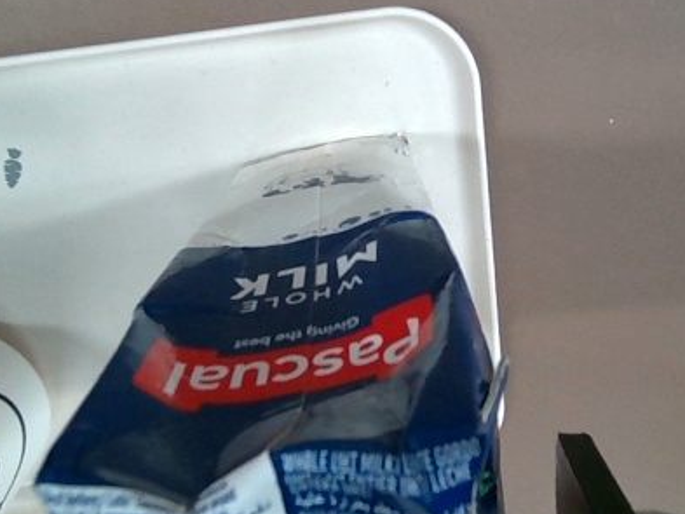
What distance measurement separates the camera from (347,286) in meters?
0.147

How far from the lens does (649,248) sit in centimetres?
30.2

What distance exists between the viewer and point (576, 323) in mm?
318

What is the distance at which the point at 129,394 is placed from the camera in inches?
4.81

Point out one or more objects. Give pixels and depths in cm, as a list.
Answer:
- milk [295, 375]: 12.1 cm

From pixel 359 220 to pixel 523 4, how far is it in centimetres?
14.2

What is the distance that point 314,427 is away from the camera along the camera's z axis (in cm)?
10.5

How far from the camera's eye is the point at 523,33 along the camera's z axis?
265mm

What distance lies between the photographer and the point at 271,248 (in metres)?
0.173

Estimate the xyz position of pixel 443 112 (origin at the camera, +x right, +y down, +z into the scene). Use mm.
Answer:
(42, -59, 271)

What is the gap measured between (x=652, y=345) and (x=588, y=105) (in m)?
0.127

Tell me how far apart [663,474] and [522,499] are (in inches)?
3.02

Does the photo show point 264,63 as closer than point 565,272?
Yes

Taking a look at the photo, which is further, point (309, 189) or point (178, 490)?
point (309, 189)

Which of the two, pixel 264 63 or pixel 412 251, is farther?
pixel 264 63

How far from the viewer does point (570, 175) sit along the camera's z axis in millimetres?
288

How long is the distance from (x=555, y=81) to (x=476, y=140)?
0.042 m

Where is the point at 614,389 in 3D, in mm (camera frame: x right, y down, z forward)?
(136, 66, 333)
